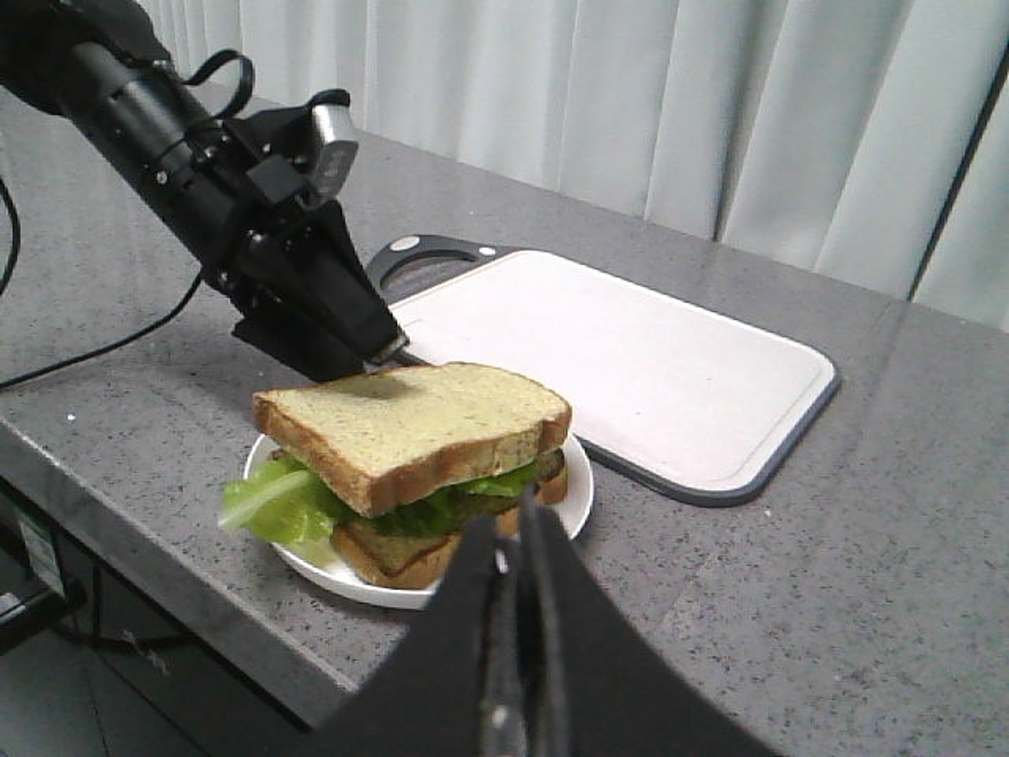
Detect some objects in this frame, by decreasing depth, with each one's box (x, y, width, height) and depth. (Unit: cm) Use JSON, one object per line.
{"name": "white cutting board", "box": [391, 251, 446, 255], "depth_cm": 52.3}
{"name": "white plate", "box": [243, 435, 351, 174], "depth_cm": 37.0}
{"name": "sandwich", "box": [222, 363, 350, 227], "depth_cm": 33.0}

